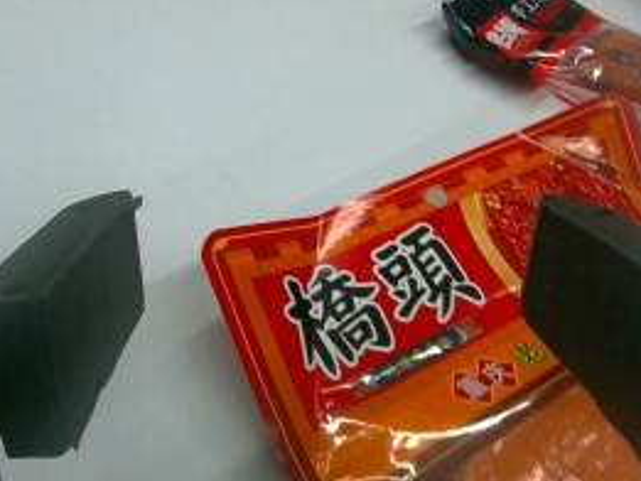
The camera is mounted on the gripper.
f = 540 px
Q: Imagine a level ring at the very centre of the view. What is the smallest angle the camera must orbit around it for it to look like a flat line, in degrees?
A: 51
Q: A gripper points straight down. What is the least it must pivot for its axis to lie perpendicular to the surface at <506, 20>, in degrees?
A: 3
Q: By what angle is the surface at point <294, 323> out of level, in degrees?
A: 26
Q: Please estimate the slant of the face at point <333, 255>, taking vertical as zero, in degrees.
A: 83
